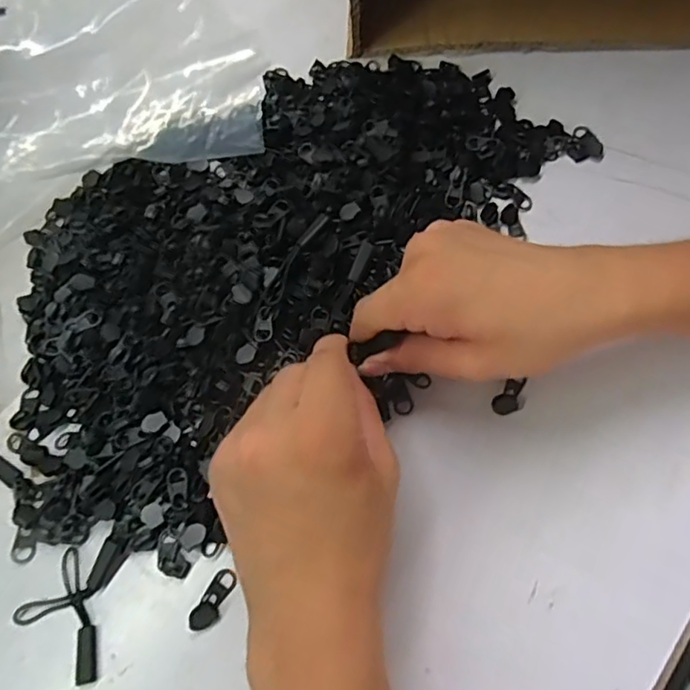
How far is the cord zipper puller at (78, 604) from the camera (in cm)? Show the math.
Edges: (74, 549), (89, 686)
True span ≈ 6.8 cm
Apparent span = √((89 − 74)² + (686 − 549)²) = 138 px
Focal length ≈ 590 px
Distance = focal length × true span ÷ apparent span = 590 × 6.8 ÷ 138 = 29.1 cm
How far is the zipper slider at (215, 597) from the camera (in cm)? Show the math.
Edges: (233, 572), (193, 633)
True span ≈ 3.6 cm
Apparent span = √((233 − 193)² + (633 − 572)²) = 73 px
Distance = focal length × true span ÷ apparent span = 590 × 3.6 ÷ 73 = 29.1 cm
